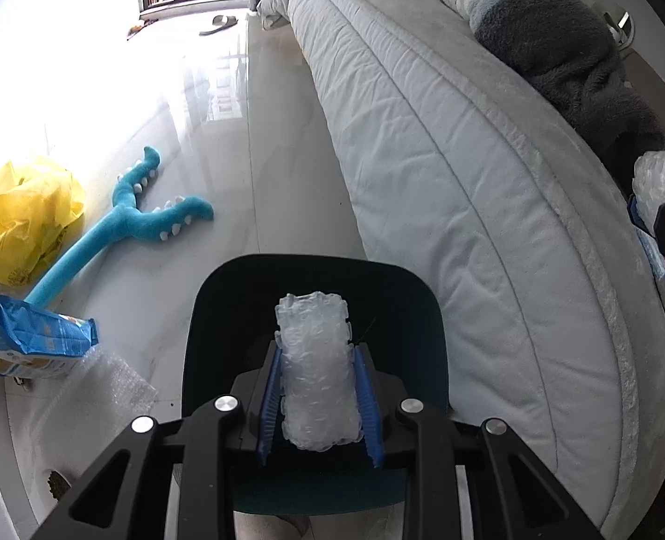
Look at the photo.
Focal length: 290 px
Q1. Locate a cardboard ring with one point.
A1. not in the image

Q2. Find the bin and give the pixel.
A2. 208,323

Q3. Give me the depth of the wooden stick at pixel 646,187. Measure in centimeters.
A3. not found

Q4. Could you estimate how far the blue toy is from the camera in centimeters?
A4. 46.9cm

Q5. How far is the spot at pixel 175,335 beyond the bubble-wrap roll at pixel 316,365 as seen from the camera in centimeters?
A5. 33.2cm

